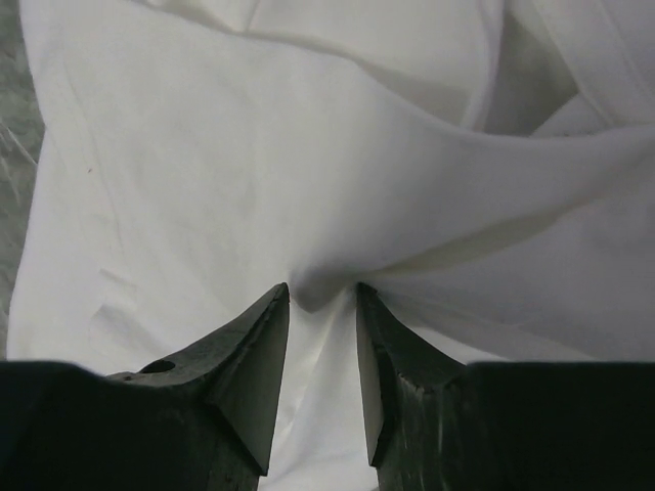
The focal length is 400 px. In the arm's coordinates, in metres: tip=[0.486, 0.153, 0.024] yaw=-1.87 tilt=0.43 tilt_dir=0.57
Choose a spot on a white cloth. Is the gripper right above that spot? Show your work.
White cloth: at (242, 147)
Spot straight below the gripper: (328, 281)
Gap right in the image ~ -0.033 m
Gap up in the image ~ 0.047 m
Image right, in the arm's axes = (cos(yaw), sin(yaw)) = (cos(-1.87), sin(-1.87)) = (-0.295, -0.956)
Image up, in the arm's axes = (-sin(yaw), cos(yaw)) = (0.956, -0.295)
Move = gap right * image right + gap up * image up = -0.033 * (-0.295, -0.956) + 0.047 * (0.956, -0.295) = (0.055, 0.018) m
Goal = tip + move = (0.486, 0.153) + (0.055, 0.018) = (0.541, 0.171) m
Length of the move = sqrt(0.055**2 + 0.018**2) = 0.058 m
Lined up (within 0.02 m)? 0.058 >= 0.02, so no
